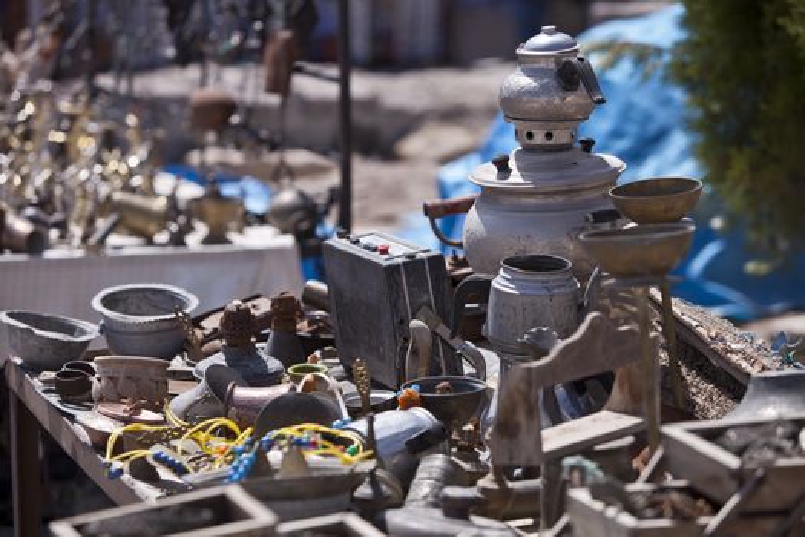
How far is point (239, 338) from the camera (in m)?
3.438
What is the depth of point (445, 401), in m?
3.148
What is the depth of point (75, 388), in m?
3.604
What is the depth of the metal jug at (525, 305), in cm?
299.2
